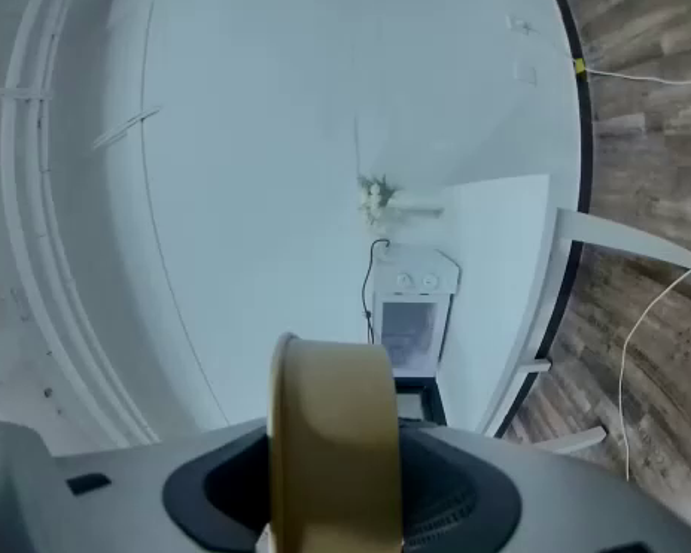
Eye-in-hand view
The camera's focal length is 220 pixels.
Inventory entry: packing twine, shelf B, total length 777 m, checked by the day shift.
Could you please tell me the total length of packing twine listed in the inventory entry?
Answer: 777 m
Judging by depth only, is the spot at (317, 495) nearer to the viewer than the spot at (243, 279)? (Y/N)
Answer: Y.
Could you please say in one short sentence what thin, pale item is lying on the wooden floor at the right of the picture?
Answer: A white cable is lying on the wooden floor.
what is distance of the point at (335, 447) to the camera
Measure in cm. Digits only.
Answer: 7.0
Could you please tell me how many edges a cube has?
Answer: Twelve edges
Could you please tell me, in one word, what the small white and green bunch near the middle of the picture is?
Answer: Flowers
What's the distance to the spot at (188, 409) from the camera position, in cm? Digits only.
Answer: 178.9
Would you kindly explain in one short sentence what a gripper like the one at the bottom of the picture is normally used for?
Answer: It is used for grasping and holding objects.
